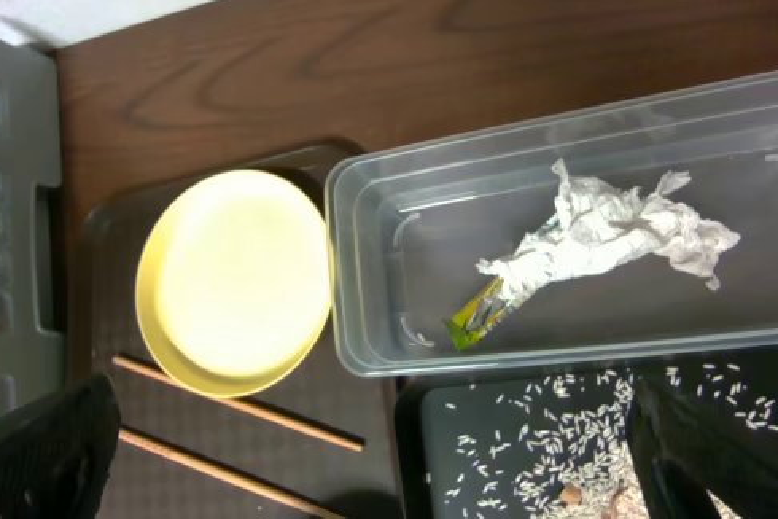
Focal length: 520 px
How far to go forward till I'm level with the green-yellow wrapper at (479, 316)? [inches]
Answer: 8.4 inches.
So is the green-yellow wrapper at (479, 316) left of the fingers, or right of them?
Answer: Right.
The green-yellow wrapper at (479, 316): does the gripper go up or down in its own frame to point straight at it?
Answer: Down.
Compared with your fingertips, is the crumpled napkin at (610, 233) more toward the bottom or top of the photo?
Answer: Top.
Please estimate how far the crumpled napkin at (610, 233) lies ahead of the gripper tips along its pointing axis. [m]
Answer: 0.213 metres.
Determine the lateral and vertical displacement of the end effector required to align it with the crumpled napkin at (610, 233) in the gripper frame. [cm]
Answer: Right by 14.7 centimetres; down by 6.0 centimetres.
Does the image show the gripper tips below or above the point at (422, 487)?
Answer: Above.
